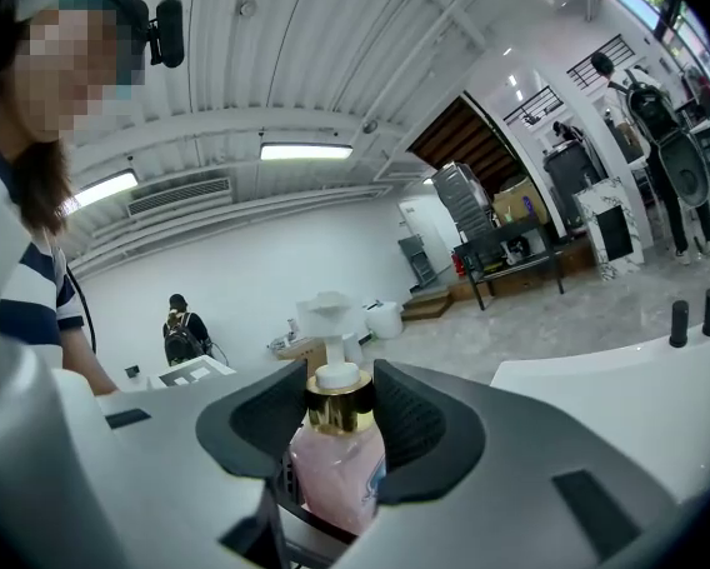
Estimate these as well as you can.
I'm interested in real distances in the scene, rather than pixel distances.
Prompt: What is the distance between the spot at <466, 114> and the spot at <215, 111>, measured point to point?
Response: Roughly 3.30 m

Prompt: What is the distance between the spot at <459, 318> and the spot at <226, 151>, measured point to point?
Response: Roughly 3.35 m

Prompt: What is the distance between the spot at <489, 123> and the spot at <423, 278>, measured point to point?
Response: Roughly 3.06 m

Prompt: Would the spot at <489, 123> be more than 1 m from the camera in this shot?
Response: Yep

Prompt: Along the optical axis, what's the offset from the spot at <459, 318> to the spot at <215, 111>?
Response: Roughly -1.22 m

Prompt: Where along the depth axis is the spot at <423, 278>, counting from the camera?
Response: Roughly 3.86 m

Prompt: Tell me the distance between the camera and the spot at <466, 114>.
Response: Roughly 2.02 m

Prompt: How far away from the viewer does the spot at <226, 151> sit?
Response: Roughly 1.51 m

